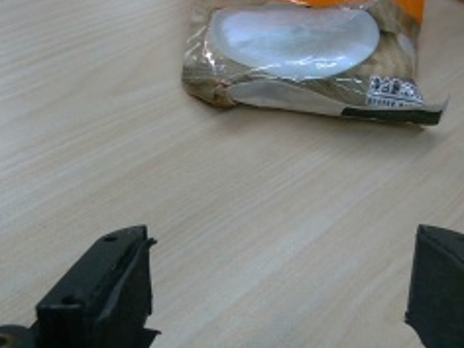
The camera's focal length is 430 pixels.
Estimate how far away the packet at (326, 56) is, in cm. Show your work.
Real size ≈ 12.5 cm
Endpoints: (185, 56), (415, 56)
Size in pixels = 415 - 185 = 230 px
Depth = focal length · real size / size in pixels = 430 · 12.5 / 230 = 23.4 cm
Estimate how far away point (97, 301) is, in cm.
7.0
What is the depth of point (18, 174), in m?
0.19
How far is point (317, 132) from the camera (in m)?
0.22
